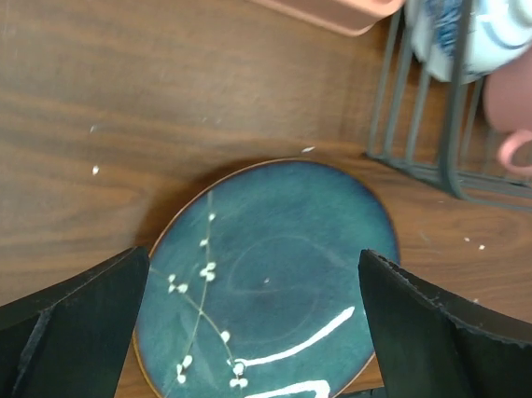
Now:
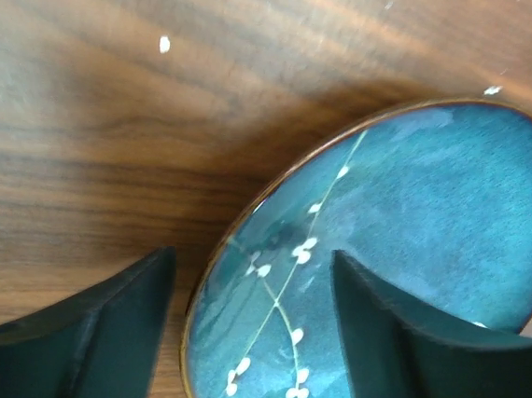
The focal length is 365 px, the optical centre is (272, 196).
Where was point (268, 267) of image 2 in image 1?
[185, 285]
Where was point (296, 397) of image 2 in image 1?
[238, 385]
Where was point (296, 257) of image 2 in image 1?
[204, 276]
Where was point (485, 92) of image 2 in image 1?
[303, 151]
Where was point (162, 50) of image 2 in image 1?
[94, 174]
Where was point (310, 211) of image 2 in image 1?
[201, 244]
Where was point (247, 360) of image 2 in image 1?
[190, 356]
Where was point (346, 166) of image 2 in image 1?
[212, 213]
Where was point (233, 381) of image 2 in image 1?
[182, 373]
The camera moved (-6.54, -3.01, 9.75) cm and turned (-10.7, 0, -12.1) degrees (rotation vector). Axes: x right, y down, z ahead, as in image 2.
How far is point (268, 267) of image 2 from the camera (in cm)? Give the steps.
Match in image 1: (185, 285)
Lens distortion: small
Corrected for the turn = (185, 285) rotated by (10.7, 0, 12.1) degrees = (178, 196)
Shift in x = 178 - 268 = -90 px
Pixels from centre = 178 - 272 = -94 px
Depth = (focal length · move right - pixels from centre · move ahead) / shift = (365 · (-6.54) - (-94) · 9.75) / (-90) = (-2387.1 - (-916.5)) / (-90) = -1470.6 / (-90) = 16.3 cm
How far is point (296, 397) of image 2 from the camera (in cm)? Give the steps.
Match in image 1: (238, 385)
Lens distortion: small
Corrected for the turn = (238, 385) rotated by (10.7, 0, 12.1) degrees = (211, 296)
Shift in y = 296 - 397 = -101 px
Pixels from centre = 296 - 196 = 100 px
Depth = (focal length · move down - pixels from centre · move ahead) / shift = (365 · (-3.01) - 100 · 9.75) / (-101) = (-1098.65 - 975) / (-101) = -2073.65 / (-101) = 20.5 cm
